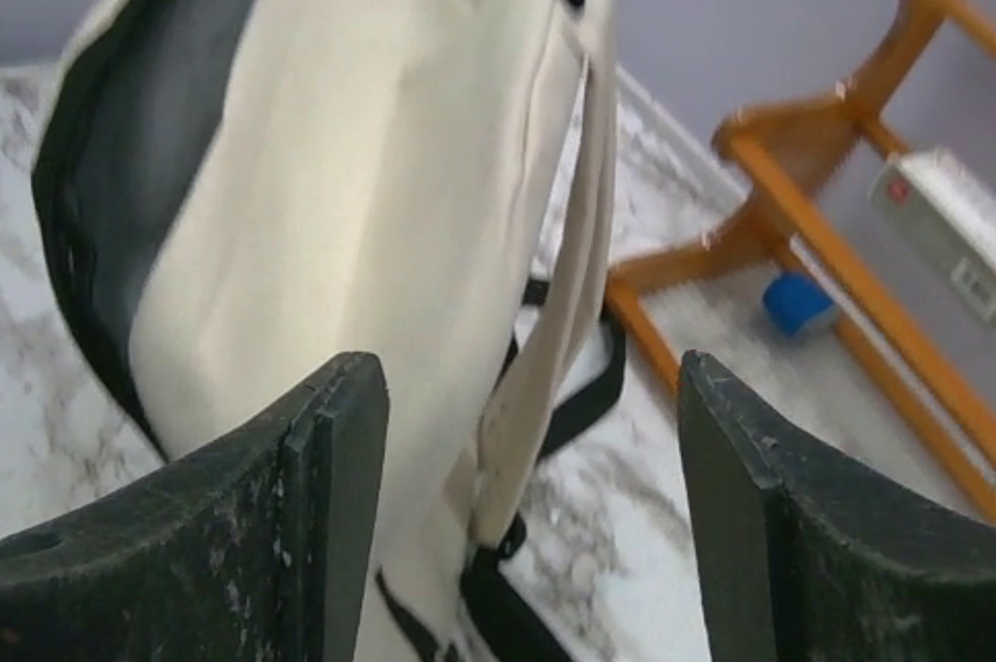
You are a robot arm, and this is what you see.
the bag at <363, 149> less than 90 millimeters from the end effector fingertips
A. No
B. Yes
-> A
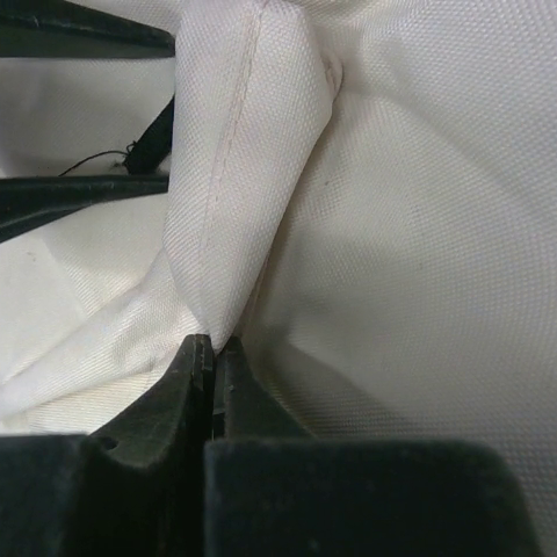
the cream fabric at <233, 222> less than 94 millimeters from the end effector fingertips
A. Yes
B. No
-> A
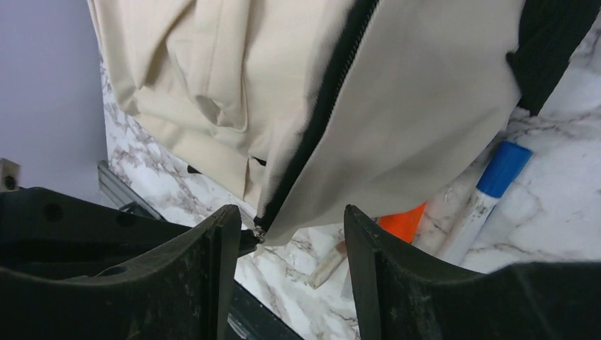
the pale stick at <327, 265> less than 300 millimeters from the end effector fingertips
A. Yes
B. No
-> A
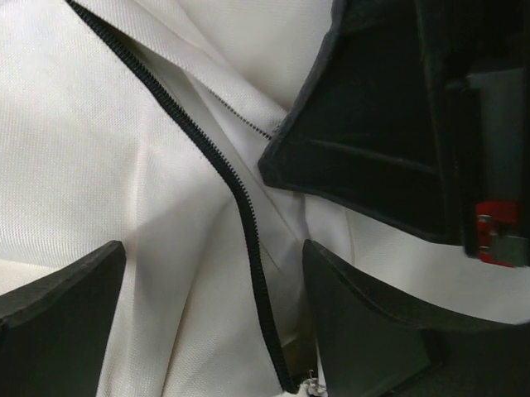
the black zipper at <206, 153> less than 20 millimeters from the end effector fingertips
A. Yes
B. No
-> B
